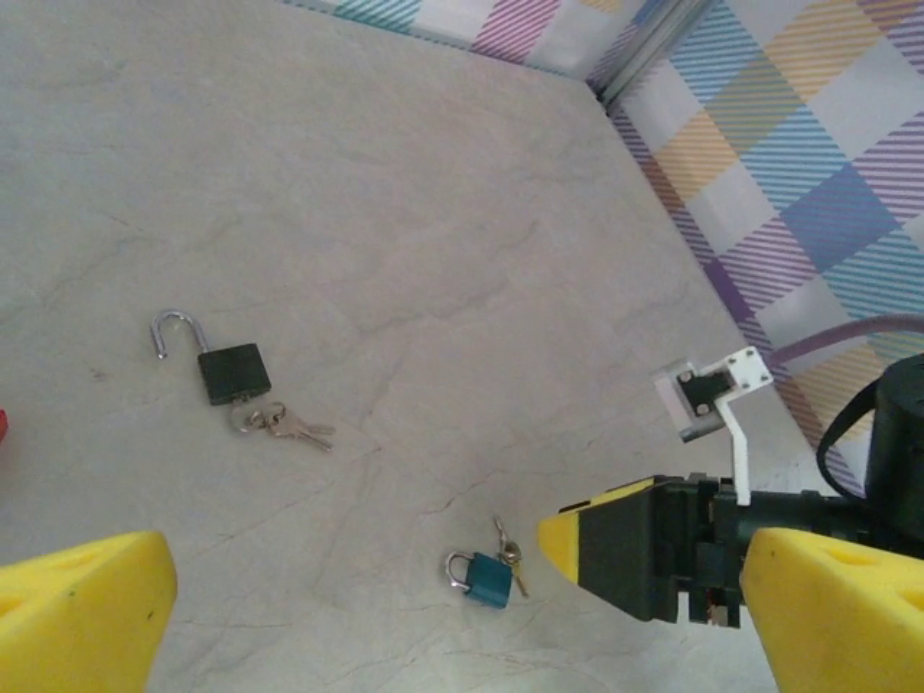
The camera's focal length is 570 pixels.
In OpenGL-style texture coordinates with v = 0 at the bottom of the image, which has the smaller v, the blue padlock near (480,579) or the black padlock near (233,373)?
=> The blue padlock.
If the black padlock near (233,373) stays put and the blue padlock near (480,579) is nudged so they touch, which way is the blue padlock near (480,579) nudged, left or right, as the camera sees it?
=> Left.
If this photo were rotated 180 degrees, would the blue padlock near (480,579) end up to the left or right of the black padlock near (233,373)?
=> Left.
